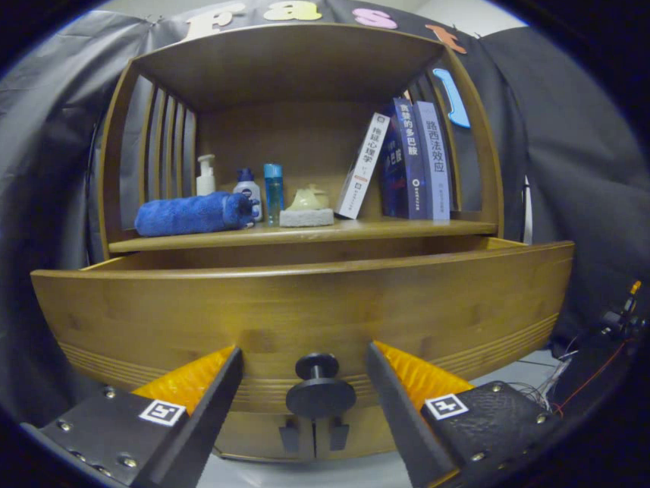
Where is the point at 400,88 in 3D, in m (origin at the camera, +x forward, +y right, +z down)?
(0.474, 0.197, -0.439)

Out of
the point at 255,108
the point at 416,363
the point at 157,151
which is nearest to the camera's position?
the point at 416,363

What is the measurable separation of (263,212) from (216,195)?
25.3cm

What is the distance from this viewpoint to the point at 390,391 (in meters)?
0.09

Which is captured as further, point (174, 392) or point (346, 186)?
point (346, 186)

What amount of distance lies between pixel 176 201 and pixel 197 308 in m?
0.25

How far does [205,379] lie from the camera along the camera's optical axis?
92 millimetres

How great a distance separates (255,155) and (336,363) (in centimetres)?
59.1

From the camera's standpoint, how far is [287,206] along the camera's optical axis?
60.3cm

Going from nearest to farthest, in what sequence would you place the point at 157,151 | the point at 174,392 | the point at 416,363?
the point at 174,392, the point at 416,363, the point at 157,151

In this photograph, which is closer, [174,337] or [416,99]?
[174,337]

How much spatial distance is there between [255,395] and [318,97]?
0.70 meters

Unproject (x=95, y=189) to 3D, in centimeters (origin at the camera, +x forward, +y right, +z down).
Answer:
(48.4, -67.4, -20.4)

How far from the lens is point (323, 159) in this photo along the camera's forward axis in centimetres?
60.0

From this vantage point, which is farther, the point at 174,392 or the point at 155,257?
the point at 155,257

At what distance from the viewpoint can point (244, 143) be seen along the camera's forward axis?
0.57 meters

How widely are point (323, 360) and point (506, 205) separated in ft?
3.09

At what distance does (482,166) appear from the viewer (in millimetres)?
293

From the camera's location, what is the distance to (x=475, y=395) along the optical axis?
0.07 m

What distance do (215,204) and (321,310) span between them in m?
0.24

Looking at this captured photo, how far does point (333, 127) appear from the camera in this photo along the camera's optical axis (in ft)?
1.94

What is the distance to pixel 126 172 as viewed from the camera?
557 millimetres

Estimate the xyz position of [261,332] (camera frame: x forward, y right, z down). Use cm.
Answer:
(13.6, -3.7, 6.1)
